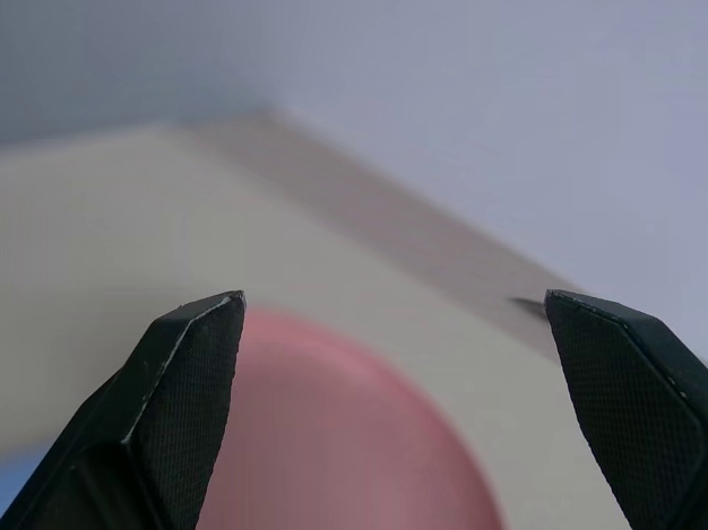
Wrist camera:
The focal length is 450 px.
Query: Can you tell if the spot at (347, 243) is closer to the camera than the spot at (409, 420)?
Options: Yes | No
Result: No
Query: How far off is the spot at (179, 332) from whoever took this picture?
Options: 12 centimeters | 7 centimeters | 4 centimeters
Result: 7 centimeters
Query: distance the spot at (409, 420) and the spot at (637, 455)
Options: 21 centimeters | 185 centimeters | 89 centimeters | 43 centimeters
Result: 21 centimeters
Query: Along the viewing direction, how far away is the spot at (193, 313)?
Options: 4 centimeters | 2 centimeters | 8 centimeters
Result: 8 centimeters
